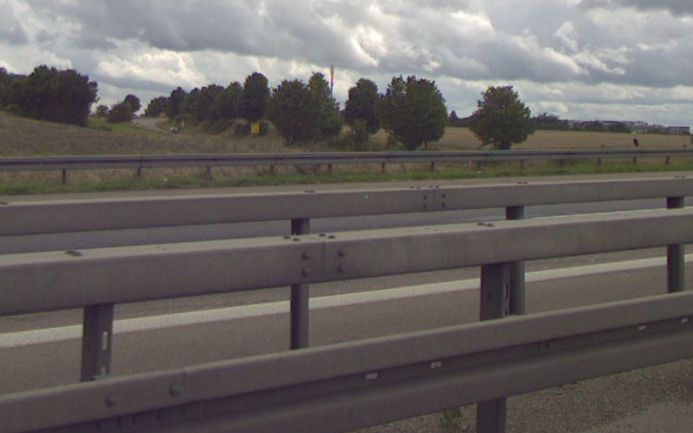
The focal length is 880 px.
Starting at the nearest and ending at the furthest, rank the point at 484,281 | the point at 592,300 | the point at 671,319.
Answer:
the point at 671,319 < the point at 592,300 < the point at 484,281

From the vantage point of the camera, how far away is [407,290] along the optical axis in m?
7.63

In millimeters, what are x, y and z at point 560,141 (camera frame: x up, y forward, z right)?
(2493, 30976, 6967)

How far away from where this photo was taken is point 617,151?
33.7 meters

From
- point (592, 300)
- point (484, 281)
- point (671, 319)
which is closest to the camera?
point (671, 319)

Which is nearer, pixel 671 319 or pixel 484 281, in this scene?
pixel 671 319

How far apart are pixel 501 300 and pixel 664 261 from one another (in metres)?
1.99

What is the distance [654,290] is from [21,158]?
1449cm

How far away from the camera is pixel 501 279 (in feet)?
22.6

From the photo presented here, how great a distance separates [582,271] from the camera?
355 inches

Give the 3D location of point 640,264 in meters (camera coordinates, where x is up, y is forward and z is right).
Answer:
(-0.41, 9.49, 2.83)

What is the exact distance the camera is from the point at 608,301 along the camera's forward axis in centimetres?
750

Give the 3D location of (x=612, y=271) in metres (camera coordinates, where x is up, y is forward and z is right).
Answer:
(-0.46, 8.98, 2.43)

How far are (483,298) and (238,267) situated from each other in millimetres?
4462

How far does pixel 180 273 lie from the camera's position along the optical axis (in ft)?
9.93

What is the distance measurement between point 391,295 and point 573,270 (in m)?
2.29

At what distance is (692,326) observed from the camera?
4.66 meters

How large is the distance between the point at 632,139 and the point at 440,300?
2786 centimetres

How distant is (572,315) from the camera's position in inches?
280

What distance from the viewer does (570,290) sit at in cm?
787

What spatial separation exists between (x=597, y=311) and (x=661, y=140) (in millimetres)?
29003

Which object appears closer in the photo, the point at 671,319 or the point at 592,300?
the point at 671,319
